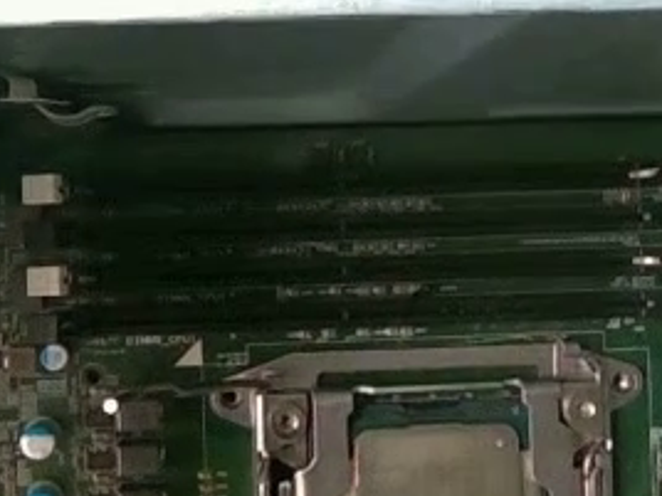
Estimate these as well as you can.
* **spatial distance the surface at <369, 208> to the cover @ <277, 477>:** 66 mm.
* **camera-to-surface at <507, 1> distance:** 86 mm.
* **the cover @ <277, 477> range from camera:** 229 mm.
